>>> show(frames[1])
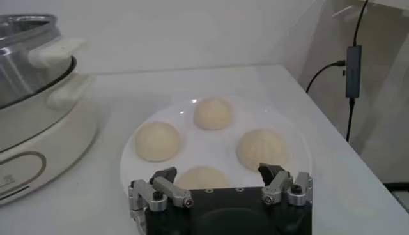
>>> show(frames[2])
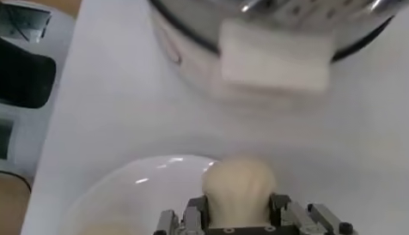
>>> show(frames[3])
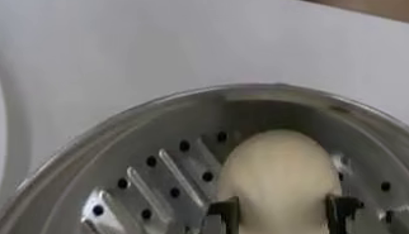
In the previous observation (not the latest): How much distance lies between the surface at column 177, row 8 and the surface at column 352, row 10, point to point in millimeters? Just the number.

139

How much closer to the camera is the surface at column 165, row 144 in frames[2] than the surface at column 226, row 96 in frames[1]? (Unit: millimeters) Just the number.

154

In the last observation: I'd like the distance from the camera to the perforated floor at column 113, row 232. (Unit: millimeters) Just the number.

276

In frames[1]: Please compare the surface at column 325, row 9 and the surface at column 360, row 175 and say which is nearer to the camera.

surface at column 360, row 175

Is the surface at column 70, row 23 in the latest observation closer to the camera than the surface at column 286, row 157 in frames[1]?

No

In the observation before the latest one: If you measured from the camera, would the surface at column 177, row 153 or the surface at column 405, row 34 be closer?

surface at column 177, row 153

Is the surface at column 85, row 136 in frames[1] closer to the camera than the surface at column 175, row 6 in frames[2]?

No

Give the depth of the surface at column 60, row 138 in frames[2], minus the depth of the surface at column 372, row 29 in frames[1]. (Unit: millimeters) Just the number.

-175

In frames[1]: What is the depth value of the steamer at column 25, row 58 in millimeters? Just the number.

281

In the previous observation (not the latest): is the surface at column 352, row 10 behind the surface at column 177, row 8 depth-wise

No

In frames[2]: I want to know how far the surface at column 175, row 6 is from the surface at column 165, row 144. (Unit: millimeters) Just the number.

195

